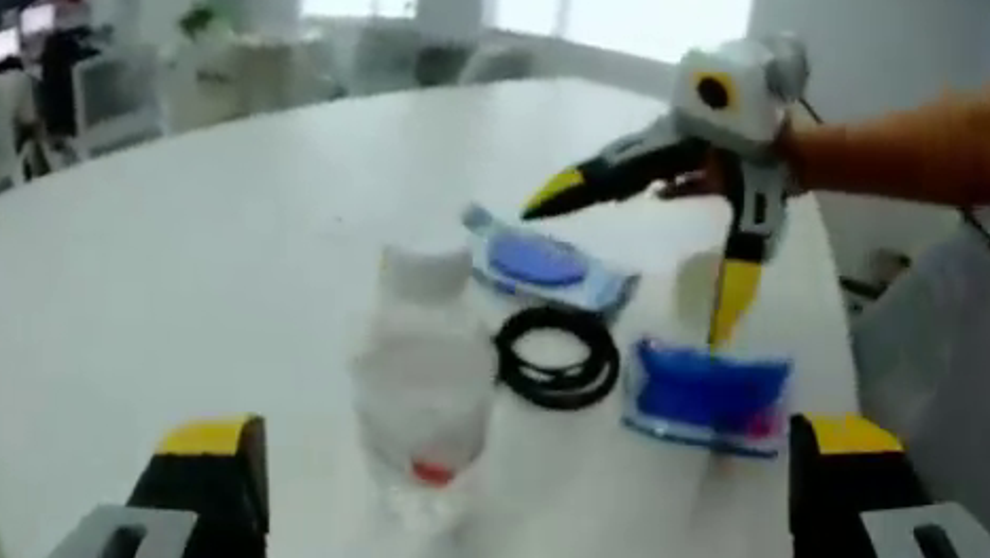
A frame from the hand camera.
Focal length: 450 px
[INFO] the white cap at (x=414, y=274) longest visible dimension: 30 millimeters
